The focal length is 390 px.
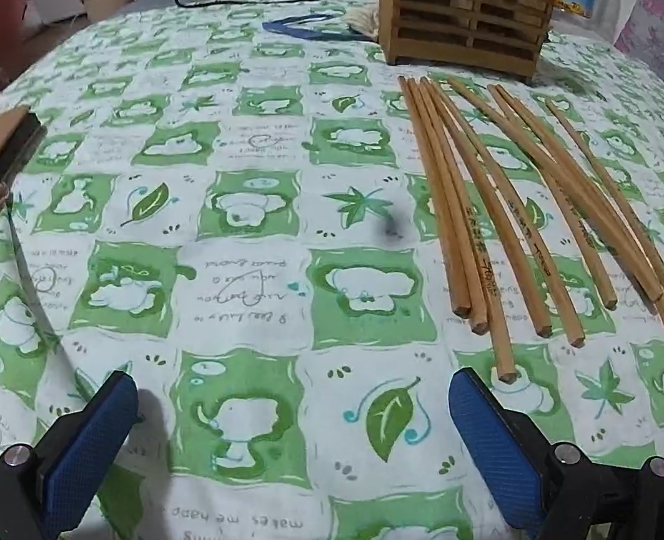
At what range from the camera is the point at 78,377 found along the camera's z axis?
0.110 m

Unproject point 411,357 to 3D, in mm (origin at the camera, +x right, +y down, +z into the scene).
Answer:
(28, 30, 128)

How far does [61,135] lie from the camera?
0.667 feet

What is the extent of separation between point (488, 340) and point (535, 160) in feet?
0.449

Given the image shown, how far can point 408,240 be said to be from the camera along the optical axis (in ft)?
0.533

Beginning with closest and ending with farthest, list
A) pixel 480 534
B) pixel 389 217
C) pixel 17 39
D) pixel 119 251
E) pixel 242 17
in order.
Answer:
1. pixel 480 534
2. pixel 119 251
3. pixel 389 217
4. pixel 242 17
5. pixel 17 39

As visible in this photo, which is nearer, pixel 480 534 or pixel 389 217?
pixel 480 534

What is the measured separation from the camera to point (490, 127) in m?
0.230

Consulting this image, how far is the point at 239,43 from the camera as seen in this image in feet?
0.969

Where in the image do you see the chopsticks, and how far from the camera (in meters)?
(513, 215), 0.178 meters

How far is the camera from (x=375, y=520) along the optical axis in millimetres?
92

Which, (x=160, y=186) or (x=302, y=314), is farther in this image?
(x=160, y=186)

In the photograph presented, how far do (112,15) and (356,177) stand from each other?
0.598 meters

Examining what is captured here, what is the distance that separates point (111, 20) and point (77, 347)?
0.552m

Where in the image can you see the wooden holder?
(466, 9)

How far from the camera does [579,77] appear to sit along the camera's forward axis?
0.325 meters

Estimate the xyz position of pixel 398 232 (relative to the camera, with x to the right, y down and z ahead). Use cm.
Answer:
(2.9, -1.6, 16.5)

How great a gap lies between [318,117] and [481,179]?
0.329 ft

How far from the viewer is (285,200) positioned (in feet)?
0.556

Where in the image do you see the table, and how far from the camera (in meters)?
(232,528), 0.086 meters
